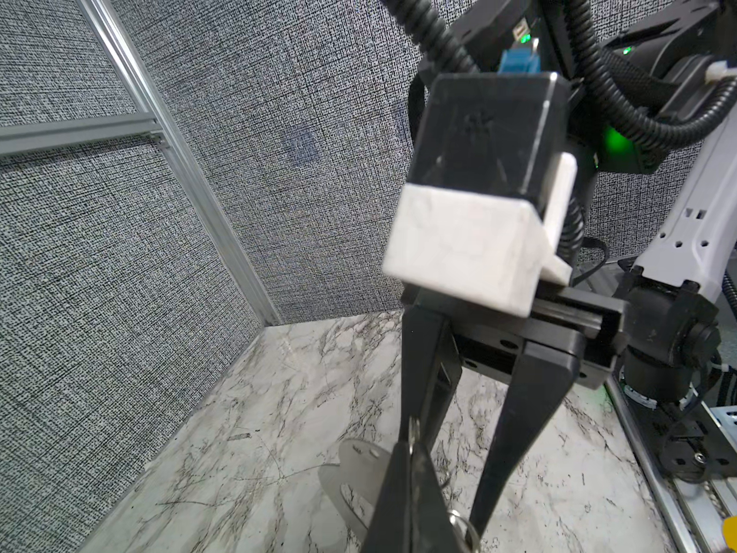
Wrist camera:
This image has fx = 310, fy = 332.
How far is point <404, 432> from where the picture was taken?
Somewhere near 12.6 cm.

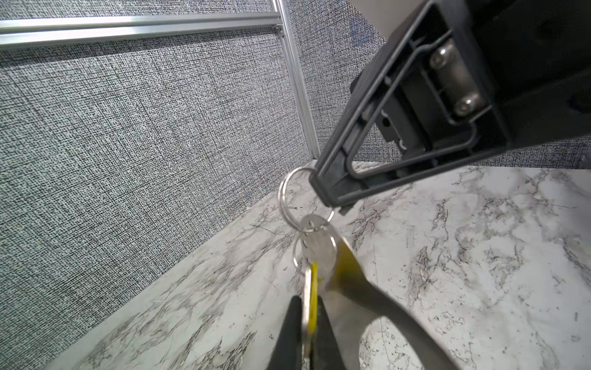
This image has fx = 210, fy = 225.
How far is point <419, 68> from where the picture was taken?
Somewhere near 8.7 cm.

